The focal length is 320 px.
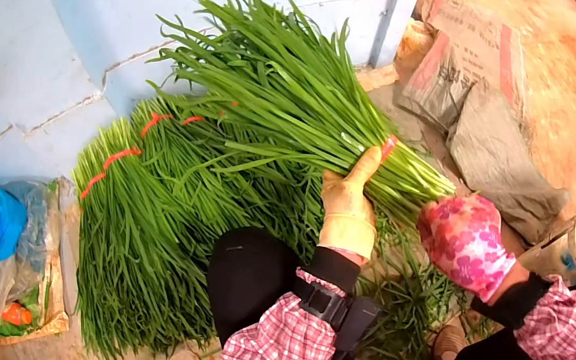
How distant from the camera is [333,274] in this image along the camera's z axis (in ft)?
1.20

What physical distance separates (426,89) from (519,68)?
604 millimetres

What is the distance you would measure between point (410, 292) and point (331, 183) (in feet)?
1.50

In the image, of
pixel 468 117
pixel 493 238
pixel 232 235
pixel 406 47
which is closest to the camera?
pixel 493 238

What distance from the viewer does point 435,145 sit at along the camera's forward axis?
2.927 feet

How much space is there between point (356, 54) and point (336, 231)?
768 mm

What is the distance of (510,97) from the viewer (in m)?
0.99

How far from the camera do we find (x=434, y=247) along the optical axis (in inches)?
12.44

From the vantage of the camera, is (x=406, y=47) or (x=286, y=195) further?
(x=406, y=47)

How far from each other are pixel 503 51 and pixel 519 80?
172 mm

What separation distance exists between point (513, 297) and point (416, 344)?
0.49m

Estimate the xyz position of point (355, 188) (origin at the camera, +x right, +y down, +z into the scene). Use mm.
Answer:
(80, 10, 374)

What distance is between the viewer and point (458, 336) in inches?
25.33

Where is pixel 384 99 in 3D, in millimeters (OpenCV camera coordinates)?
(298, -259, 969)

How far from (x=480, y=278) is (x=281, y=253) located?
0.26m

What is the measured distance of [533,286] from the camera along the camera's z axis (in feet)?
0.81

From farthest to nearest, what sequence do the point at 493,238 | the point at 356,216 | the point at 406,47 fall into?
the point at 406,47, the point at 356,216, the point at 493,238

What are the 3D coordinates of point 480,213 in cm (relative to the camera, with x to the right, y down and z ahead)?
(20.0, 3.5, 29.3)

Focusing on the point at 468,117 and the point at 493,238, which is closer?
the point at 493,238

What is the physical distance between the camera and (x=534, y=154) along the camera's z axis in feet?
2.89

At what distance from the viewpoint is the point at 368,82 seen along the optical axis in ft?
3.30

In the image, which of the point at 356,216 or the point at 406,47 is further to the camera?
the point at 406,47

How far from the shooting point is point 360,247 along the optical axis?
1.196ft
